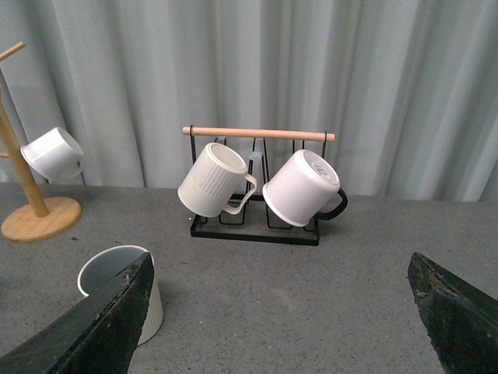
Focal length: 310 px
the cup at (206, 190) depth value - 0.476 m
lateral correction for the cup at (206, 190) - Left
